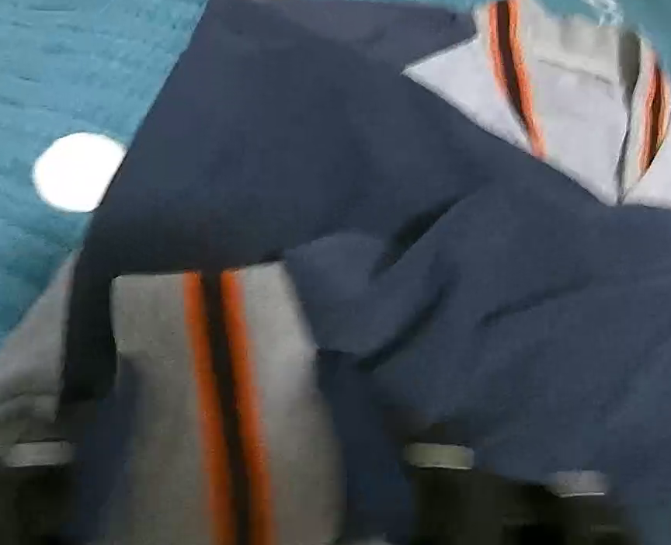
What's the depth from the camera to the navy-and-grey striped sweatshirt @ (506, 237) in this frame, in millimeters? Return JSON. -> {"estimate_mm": 165}
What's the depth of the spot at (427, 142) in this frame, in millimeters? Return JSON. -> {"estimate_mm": 181}
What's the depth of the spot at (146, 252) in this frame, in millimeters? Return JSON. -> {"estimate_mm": 146}
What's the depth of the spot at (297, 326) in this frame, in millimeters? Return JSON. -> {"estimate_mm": 133}
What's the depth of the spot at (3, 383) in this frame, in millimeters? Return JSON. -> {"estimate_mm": 113}
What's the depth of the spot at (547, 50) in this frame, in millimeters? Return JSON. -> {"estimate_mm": 225}
